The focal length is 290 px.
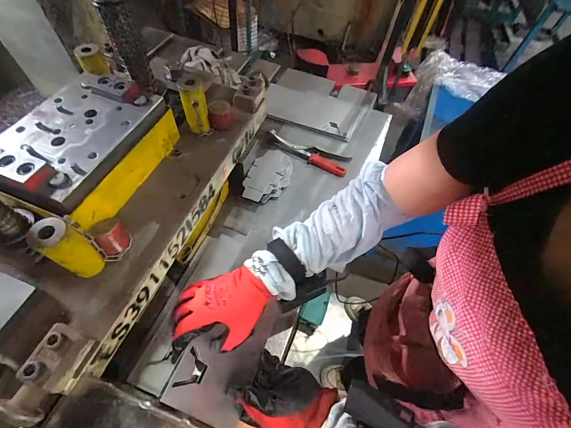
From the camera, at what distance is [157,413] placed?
31.5 cm

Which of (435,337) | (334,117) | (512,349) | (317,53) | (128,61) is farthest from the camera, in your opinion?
(317,53)

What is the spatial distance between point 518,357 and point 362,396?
0.164 meters

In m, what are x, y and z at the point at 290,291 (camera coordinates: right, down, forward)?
(0.007, 0.096, 0.356)

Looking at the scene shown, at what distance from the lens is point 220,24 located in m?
2.201

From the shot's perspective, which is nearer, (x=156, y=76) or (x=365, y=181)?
(x=365, y=181)

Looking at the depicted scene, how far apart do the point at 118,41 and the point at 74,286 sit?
35.8 centimetres

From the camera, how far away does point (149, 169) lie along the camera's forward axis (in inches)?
18.56

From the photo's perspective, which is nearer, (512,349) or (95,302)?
(512,349)

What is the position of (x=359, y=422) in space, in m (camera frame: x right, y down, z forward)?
(0.080, 0.225, 0.308)

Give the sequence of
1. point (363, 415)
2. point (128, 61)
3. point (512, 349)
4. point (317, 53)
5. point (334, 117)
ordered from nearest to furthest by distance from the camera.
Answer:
point (512, 349)
point (363, 415)
point (128, 61)
point (334, 117)
point (317, 53)

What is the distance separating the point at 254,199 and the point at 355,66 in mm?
1080

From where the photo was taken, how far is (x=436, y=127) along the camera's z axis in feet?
5.305

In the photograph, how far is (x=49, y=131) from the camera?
1.334 ft

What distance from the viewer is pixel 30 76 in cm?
93.5

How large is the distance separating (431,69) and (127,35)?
62.16 inches

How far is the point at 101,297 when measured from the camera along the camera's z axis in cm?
37.5

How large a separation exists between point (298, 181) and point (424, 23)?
56.8 centimetres

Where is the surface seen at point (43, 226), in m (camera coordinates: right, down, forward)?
(-0.270, 0.014, 0.318)

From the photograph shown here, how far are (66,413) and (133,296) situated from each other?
0.435 ft

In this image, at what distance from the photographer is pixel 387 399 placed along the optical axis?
1.029 ft

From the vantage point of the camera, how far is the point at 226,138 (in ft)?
1.761

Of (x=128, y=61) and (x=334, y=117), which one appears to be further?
(x=334, y=117)
